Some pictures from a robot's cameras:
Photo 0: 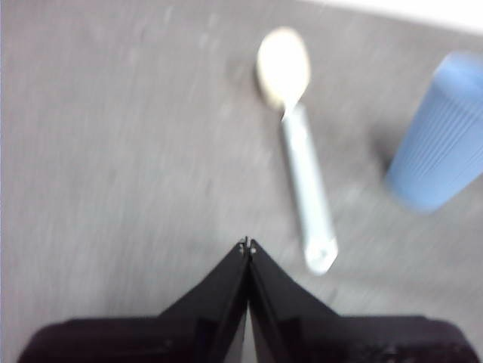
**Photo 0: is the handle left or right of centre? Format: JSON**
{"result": "right"}

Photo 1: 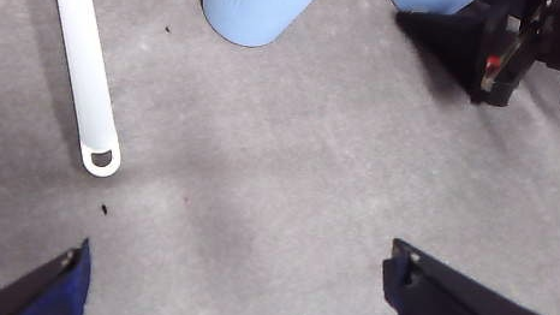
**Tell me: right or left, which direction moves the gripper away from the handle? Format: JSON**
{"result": "right"}

